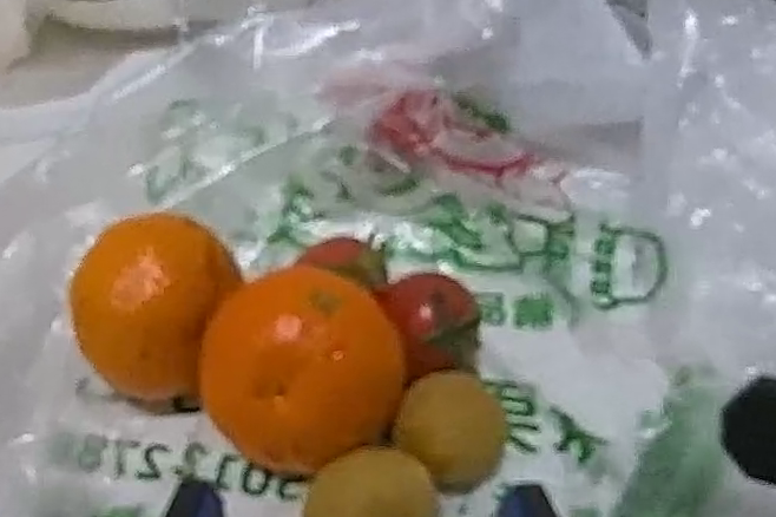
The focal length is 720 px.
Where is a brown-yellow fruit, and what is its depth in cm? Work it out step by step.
Position in the image: (449, 425)
Endpoints: (410, 387), (495, 468)
Size in pixels = √((495 - 410)² + (468 - 387)²) = 117 px
True size ≈ 2.6 cm
Distance from the camera = focal length · true size / size in pixels = 720 · 2.6 / 117 = 16.0 cm
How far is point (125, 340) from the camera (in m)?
0.157
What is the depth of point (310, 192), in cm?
21.7
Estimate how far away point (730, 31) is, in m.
0.208
